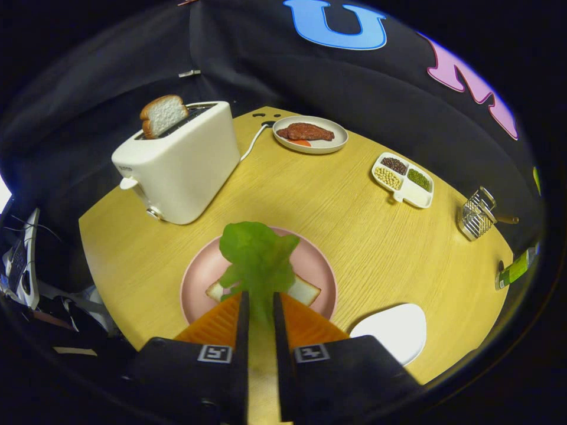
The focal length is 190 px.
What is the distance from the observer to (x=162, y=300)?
0.224 metres

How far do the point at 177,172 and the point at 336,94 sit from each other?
1.847 feet

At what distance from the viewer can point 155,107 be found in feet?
0.687

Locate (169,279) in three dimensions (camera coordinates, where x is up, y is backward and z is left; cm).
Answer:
(-12.0, -24.7, 17.5)

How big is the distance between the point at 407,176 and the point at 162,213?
0.521m

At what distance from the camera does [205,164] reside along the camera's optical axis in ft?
0.946

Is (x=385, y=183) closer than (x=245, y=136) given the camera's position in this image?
Yes

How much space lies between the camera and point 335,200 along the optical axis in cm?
35.9

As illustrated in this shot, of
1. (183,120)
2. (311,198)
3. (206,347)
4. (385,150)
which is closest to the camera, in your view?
(206,347)

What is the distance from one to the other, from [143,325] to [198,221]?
23.5 cm

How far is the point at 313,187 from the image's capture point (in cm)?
37.9

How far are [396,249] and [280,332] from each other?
284 mm

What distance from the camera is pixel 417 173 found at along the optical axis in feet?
1.310

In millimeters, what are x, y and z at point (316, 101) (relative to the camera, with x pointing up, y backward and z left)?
(450, -572, -127)

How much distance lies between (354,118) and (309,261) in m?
0.549

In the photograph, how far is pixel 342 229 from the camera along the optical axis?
0.317m

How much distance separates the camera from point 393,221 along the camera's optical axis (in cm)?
32.8

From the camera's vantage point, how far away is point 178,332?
0.195 meters

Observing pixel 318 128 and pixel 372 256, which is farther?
pixel 318 128

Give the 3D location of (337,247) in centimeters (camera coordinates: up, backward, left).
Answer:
(-6.3, -29.6, -8.7)

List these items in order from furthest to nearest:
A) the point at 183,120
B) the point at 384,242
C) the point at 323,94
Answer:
the point at 323,94, the point at 384,242, the point at 183,120

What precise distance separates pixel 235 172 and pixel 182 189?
0.165m

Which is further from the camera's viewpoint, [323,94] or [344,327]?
[323,94]
